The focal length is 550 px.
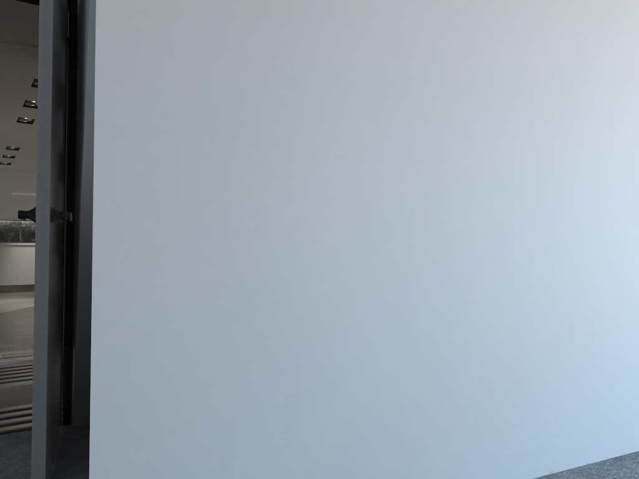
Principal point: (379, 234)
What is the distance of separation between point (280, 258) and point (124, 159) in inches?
19.2

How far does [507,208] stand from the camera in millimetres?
2001

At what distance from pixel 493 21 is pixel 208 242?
129 centimetres

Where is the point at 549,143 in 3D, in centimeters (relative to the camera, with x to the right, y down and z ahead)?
(65, -35, 211)

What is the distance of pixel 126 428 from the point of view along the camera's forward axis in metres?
1.39

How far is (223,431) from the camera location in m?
1.50

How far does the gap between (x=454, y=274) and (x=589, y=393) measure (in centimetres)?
81

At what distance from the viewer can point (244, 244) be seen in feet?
5.07

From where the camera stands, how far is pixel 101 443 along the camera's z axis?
53.6 inches

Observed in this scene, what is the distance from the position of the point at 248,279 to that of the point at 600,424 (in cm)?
155

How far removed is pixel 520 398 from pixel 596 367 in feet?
1.34

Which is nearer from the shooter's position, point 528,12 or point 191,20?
point 191,20

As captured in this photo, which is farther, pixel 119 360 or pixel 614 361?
pixel 614 361

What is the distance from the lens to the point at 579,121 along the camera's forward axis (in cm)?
219

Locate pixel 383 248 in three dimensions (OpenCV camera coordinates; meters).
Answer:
(0.01, 0.05, 1.75)

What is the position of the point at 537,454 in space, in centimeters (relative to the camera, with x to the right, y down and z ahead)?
(58, 82, 204)

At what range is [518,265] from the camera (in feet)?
6.62

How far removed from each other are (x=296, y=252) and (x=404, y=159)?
0.48 m

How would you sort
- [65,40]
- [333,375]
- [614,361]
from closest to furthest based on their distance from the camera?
1. [333,375]
2. [614,361]
3. [65,40]

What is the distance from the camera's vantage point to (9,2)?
3.66m

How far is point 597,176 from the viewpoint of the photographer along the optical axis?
2230 mm

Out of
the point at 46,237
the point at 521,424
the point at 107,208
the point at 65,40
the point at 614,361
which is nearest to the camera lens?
the point at 107,208

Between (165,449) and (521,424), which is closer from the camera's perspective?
(165,449)
